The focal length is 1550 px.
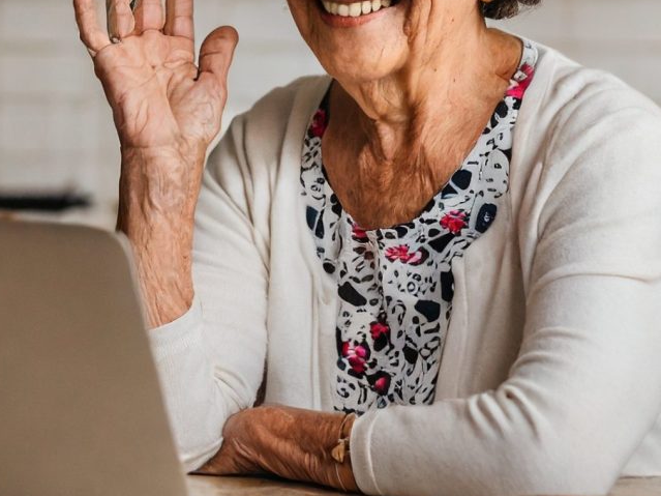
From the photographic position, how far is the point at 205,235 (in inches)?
63.0

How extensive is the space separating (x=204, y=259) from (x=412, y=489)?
0.46m

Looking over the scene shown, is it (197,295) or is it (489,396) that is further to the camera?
(197,295)

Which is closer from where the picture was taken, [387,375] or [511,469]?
[511,469]

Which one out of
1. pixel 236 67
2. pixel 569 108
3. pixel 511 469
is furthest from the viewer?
pixel 236 67

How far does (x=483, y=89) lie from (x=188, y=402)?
48 centimetres

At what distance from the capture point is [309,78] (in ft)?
5.80

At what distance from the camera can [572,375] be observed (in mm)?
1243

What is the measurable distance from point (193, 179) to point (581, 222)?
0.37m

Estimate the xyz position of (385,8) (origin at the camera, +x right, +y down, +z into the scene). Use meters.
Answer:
(0.05, -0.24, 1.53)

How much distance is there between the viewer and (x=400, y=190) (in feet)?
5.27

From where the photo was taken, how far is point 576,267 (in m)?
1.32

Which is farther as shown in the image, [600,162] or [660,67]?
[660,67]

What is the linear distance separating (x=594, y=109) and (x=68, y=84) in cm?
184

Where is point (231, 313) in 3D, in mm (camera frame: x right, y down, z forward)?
(-99, 65, 1551)

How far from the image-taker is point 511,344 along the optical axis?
1477 millimetres

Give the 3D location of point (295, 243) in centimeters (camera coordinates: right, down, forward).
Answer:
(-4, 0, 160)

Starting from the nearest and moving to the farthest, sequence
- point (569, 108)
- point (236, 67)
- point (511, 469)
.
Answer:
point (511, 469), point (569, 108), point (236, 67)

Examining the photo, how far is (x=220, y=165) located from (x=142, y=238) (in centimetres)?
24

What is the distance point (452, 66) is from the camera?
1.59 m

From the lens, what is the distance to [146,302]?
4.65ft

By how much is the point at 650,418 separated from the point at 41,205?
1784 millimetres

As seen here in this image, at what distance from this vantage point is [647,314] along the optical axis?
1.31m
